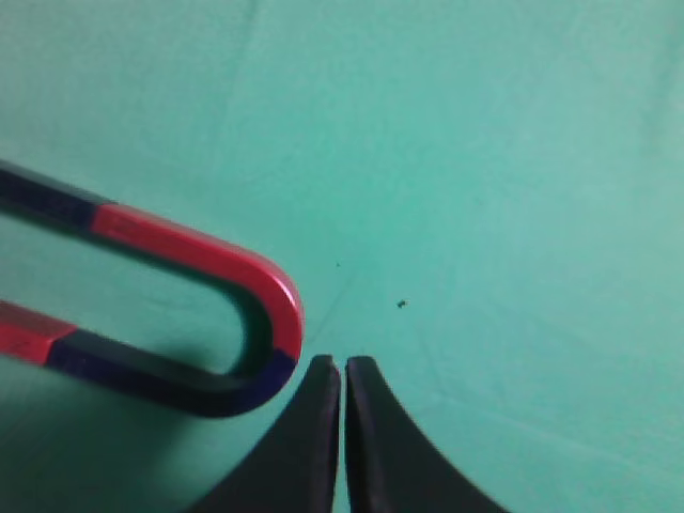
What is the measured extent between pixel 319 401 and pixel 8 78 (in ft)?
0.606

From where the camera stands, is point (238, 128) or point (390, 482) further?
point (238, 128)

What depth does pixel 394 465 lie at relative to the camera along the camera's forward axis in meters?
0.073

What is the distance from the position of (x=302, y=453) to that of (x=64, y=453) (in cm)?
18.4

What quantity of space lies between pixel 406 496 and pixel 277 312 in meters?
0.137

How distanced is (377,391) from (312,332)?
0.367ft

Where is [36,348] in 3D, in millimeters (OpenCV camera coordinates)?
(-115, 42, 198)

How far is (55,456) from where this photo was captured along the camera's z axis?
0.214 metres

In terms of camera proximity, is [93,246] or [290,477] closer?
[290,477]

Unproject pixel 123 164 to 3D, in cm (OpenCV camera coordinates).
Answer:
(-8.5, -2.8, 20.2)

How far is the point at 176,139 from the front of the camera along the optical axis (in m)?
0.202

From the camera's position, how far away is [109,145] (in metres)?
0.202

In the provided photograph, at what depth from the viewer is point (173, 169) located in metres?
0.203

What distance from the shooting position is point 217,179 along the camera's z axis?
20.3 centimetres

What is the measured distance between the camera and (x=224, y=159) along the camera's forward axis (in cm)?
20.3

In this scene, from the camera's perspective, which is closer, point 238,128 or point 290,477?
point 290,477

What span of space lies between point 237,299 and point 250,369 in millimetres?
28

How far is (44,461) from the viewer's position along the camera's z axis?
214mm

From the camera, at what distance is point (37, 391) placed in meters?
0.211

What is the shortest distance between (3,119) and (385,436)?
0.639 feet

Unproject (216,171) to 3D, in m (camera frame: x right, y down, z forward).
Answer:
(-0.049, -0.025, 0.203)
